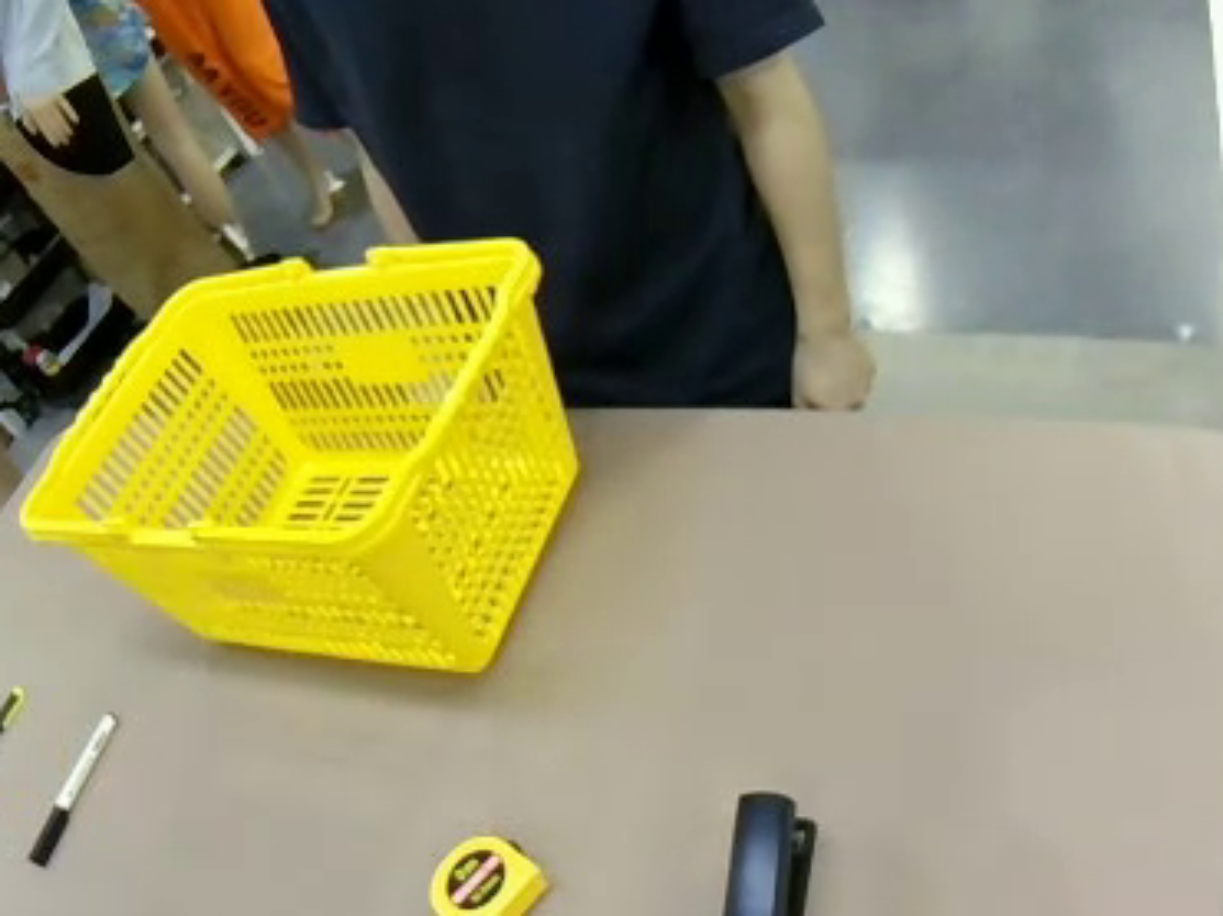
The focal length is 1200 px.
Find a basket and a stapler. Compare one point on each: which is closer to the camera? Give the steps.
Basket: at (304, 459), depth ≈ 100.3 cm
Stapler: at (763, 904), depth ≈ 57.6 cm
Depths: 57.6 < 100.3
Answer: stapler
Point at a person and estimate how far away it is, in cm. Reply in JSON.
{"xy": [568, 47], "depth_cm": 82.3}
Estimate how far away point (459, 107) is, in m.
0.880
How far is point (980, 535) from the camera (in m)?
0.702
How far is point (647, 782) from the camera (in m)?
0.698
